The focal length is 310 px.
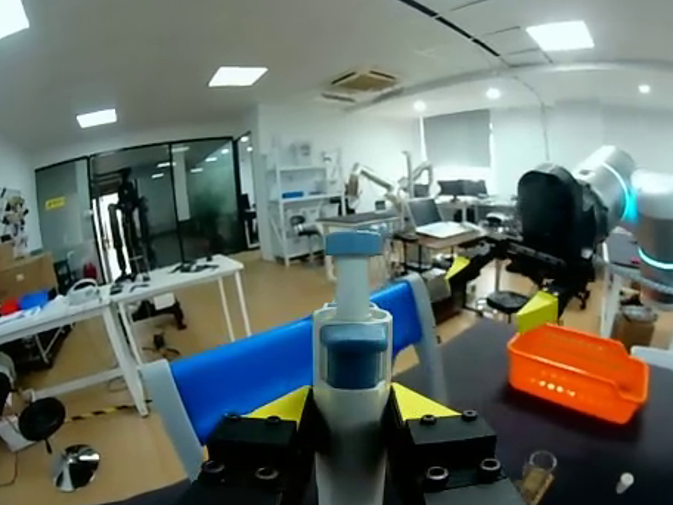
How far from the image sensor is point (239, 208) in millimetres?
5917

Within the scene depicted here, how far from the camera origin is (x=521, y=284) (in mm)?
2925

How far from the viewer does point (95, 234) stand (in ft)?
14.007

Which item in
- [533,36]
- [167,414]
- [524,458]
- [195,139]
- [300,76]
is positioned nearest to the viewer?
[167,414]

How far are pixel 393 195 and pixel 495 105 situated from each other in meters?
3.403

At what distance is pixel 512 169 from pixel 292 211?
3.794m

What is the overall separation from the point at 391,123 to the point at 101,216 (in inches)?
226.62

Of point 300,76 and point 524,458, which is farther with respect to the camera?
point 300,76

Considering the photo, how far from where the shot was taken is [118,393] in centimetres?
162.3

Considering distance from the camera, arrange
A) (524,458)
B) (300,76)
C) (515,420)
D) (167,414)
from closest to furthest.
(167,414) → (524,458) → (515,420) → (300,76)

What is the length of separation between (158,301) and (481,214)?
4.834 metres

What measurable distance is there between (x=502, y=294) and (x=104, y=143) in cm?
612.8

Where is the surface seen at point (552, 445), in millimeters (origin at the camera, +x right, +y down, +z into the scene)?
(335, 295, 330)

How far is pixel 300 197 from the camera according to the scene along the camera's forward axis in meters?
4.687

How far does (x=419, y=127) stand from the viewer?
20.245 feet

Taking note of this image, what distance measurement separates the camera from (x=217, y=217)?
223.53 inches

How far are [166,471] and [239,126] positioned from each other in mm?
5850

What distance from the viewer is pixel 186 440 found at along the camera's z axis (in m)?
0.181

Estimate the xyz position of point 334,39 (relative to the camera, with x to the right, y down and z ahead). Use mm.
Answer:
(-42, -2094, 2553)

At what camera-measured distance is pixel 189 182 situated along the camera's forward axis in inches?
207.80

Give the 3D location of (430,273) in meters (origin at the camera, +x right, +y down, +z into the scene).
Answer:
(0.837, 0.188, 2.713)

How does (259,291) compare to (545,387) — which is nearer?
(545,387)

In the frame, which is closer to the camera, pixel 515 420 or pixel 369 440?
pixel 369 440
